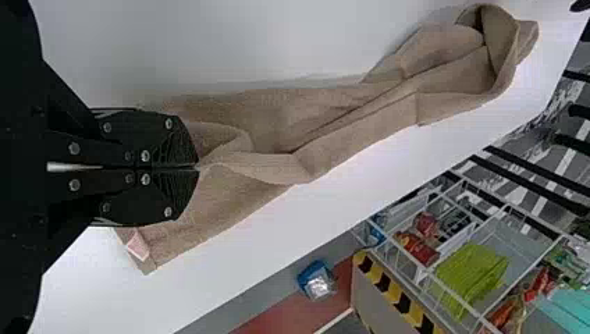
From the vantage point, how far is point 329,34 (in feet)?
1.039

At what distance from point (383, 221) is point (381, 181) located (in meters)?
1.394

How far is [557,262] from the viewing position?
1.472 m

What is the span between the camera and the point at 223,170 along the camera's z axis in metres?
0.321

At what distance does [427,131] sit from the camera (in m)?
0.518

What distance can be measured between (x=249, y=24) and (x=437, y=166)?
481mm

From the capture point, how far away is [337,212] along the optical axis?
0.489 meters

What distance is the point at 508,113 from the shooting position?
0.669 metres

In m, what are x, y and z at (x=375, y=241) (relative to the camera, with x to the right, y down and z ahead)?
(0.427, 0.429, 1.710)

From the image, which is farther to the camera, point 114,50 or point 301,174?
point 301,174

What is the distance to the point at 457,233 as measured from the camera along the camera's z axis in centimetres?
200.7

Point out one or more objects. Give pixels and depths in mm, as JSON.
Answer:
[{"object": "small pale tag", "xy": [138, 245], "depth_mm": 292}]

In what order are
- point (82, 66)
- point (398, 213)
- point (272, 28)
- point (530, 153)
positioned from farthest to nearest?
point (530, 153) > point (398, 213) > point (272, 28) > point (82, 66)

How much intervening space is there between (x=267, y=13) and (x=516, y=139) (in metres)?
3.659

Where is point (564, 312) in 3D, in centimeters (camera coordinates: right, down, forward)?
(160.9, 89.2, 182.7)

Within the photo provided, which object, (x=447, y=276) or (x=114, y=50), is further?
(x=447, y=276)

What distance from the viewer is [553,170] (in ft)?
15.021

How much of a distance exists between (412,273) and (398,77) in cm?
203.9
